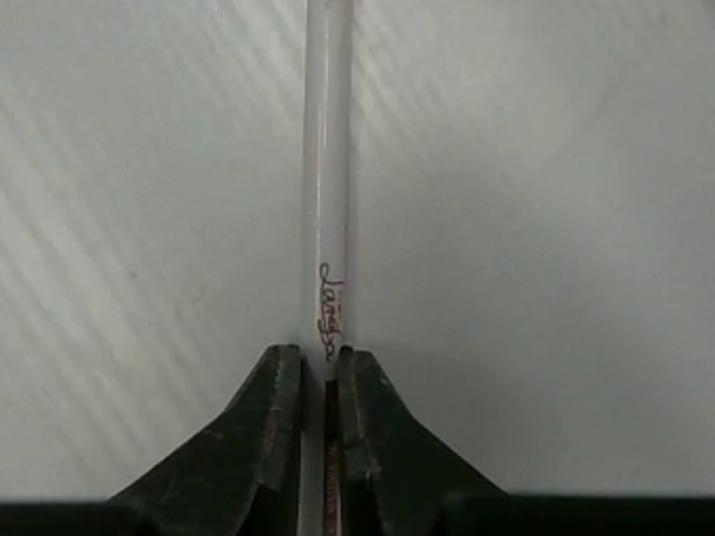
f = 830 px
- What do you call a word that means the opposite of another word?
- An antonym
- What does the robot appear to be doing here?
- Gripping a thin white stick
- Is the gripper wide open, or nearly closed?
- Nearly closed
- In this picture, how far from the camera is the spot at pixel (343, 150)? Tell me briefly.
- Its depth is about 0.147 m.
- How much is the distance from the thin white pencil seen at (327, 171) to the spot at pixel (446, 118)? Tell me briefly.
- My estimate is 0.023 m.
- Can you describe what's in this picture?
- Two dark gripper fingers are close around a thin, shiny white stick with dark handwriting-style lettering on it, against a plain pale grey surface.
